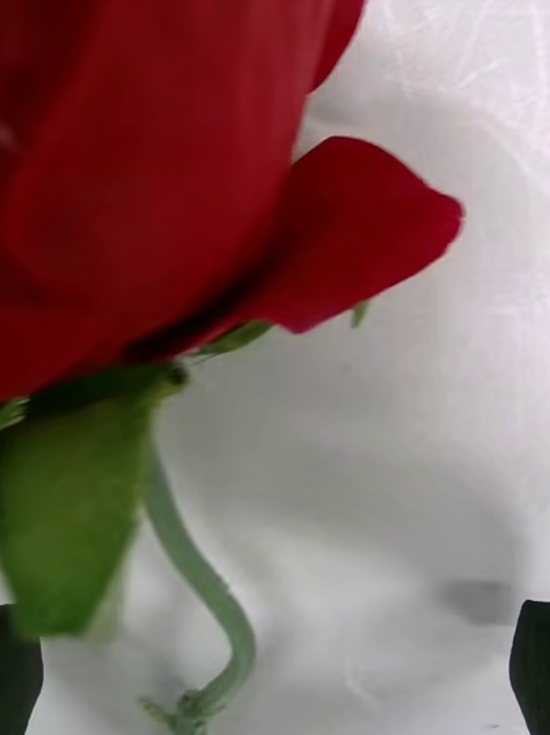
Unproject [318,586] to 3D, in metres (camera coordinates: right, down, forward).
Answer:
(0.009, 0.044, 0.109)

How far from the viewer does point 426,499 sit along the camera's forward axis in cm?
10.3

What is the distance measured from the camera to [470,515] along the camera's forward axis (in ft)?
0.342

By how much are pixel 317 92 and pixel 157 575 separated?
9.4 cm

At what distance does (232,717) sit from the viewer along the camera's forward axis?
0.389 ft

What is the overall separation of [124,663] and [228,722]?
0.088ft

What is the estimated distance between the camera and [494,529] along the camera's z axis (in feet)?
0.344

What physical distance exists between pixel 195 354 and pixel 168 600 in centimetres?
5.3

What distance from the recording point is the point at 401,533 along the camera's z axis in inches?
4.15

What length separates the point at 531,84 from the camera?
0.083 meters

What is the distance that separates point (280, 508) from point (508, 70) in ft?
0.277

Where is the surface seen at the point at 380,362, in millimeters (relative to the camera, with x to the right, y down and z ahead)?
(19, -1, 96)

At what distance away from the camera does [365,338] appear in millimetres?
95

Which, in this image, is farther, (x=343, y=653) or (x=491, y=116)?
(x=343, y=653)

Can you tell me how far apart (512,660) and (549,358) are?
5.9 centimetres

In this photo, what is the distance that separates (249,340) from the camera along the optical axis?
3.71 inches

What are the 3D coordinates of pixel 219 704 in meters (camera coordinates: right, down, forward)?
(-0.012, 0.073, 0.116)

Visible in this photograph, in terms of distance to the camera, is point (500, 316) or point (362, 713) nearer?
point (500, 316)

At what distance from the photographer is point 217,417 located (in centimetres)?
9.9
